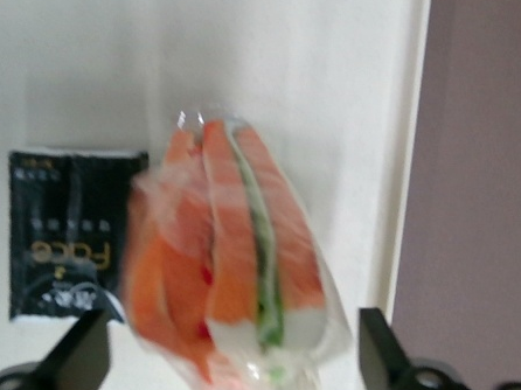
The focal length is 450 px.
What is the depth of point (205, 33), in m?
0.204
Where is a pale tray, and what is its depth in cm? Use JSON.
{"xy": [237, 8], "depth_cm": 20.4}
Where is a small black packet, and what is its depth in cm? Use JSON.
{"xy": [74, 234], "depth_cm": 18.5}
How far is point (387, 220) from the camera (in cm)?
22.0
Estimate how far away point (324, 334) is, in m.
0.142
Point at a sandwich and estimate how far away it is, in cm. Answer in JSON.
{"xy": [231, 277], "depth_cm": 14.3}
